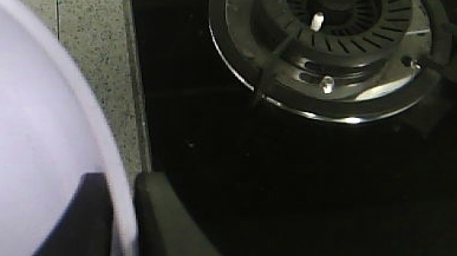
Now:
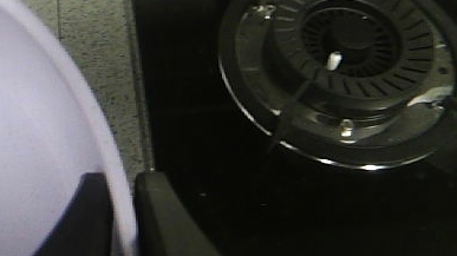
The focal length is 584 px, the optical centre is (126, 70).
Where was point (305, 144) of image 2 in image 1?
[287, 98]
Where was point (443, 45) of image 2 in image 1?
[421, 9]
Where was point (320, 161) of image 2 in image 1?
[302, 114]
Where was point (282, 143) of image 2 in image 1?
[266, 98]
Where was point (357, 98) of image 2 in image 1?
[338, 55]
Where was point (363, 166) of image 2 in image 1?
[343, 119]
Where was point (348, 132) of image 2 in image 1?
[330, 89]
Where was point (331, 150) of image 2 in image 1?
[312, 103]
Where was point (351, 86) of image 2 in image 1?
[332, 44]
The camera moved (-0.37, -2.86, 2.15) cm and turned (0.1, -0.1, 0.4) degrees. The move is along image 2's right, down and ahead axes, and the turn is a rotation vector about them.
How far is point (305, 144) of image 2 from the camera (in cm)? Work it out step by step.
In image 1: (287, 98)
Lens distortion: small
Corrected for the turn = (287, 98) rotated by (-0.1, 0.1, -0.4) degrees = (288, 98)
Disparity in y = 98 - 144 = -46 px
Pixels from centre = 98 - 70 = 28 px
Depth = (focal length * move down - pixels from centre * move ahead) / disparity = (584 * (-2.86) - 28 * 2.15) / (-46) = (-1670.24 - 60.2) / (-46) = -1730.44 / (-46) = 37.6 cm
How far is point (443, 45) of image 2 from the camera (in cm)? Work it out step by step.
In image 1: (421, 9)
Lens distortion: small
Corrected for the turn = (421, 9) rotated by (-0.1, 0.1, -0.4) degrees = (422, 8)
Disparity in y = 8 - 45 = -37 px
Pixels from centre = 8 - 70 = -62 px
Depth = (focal length * move down - pixels from centre * move ahead) / disparity = (584 * (-2.86) - (-62) * 2.15) / (-37) = (-1670.24 - (-133.3)) / (-37) = -1536.94 / (-37) = 41.5 cm
